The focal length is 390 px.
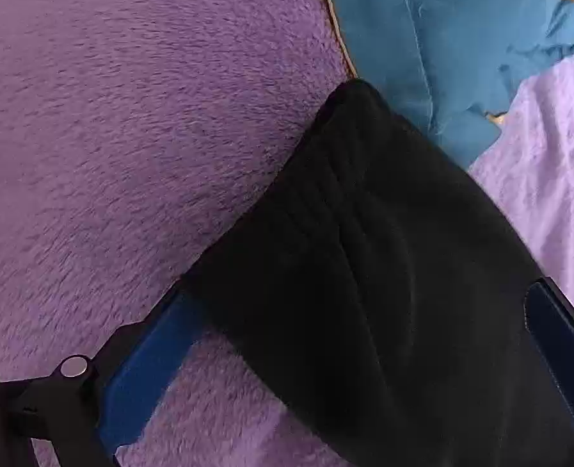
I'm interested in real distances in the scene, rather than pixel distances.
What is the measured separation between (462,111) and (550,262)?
0.181 metres

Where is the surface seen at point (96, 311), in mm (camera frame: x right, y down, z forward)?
(-63, 27, 119)

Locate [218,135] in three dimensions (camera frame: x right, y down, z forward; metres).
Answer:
(-0.025, -0.034, 0.138)

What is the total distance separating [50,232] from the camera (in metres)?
0.113

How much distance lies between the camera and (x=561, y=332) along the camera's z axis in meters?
0.078

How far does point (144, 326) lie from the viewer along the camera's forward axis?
9.3 cm

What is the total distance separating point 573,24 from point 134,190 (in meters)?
0.459

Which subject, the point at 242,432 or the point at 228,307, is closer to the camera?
the point at 228,307

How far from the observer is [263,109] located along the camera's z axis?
0.146 metres

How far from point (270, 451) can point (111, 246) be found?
97 millimetres

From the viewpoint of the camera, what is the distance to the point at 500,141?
250mm

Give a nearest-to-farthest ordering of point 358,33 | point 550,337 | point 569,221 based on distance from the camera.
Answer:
point 550,337 < point 358,33 < point 569,221

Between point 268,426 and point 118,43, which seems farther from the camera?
point 268,426

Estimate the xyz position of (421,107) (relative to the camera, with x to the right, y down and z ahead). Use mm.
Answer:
(62, -58, 170)

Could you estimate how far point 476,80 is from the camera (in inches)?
7.38

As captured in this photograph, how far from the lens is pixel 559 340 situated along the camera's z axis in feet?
0.257

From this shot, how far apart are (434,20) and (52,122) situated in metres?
0.171

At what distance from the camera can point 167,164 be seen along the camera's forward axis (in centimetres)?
13.1

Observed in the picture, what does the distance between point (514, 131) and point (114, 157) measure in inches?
11.11

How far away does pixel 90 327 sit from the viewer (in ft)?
0.385

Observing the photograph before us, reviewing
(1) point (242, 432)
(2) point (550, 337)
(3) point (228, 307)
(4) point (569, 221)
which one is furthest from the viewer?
(4) point (569, 221)

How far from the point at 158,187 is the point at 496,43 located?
202 mm

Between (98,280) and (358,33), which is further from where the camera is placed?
(358,33)
